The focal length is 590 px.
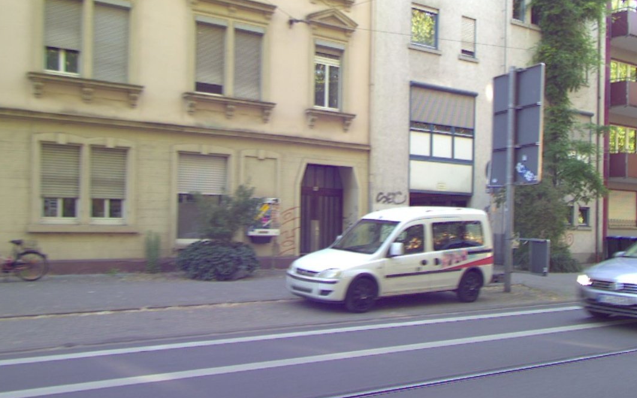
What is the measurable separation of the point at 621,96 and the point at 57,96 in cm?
2149

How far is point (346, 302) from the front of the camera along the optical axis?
9.96 metres

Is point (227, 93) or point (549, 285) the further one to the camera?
point (227, 93)

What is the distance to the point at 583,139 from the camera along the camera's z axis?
845 inches

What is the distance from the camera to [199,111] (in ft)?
51.2

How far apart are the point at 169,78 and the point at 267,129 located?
9.74ft

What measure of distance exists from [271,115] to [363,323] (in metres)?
9.38

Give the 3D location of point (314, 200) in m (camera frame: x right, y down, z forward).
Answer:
(-0.15, 0.04, 18.34)

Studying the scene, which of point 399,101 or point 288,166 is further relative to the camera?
point 399,101

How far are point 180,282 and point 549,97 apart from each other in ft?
54.5

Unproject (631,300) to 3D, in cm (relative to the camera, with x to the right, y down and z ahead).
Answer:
(488, 152, 925)

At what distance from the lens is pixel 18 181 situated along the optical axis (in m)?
13.3

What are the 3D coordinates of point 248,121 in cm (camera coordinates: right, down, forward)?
(-195, -203, 1632)

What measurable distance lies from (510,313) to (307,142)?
29.5 feet

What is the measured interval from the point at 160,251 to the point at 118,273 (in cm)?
188

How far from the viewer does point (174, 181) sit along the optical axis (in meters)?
15.3

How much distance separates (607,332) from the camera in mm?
8089

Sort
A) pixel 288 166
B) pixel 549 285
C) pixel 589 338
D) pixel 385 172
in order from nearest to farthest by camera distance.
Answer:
pixel 589 338, pixel 549 285, pixel 288 166, pixel 385 172

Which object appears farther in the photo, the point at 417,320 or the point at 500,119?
the point at 500,119

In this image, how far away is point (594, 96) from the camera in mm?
24553

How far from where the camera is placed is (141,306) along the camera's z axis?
934cm

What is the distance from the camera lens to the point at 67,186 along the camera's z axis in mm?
13975

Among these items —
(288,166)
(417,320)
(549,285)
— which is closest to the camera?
(417,320)
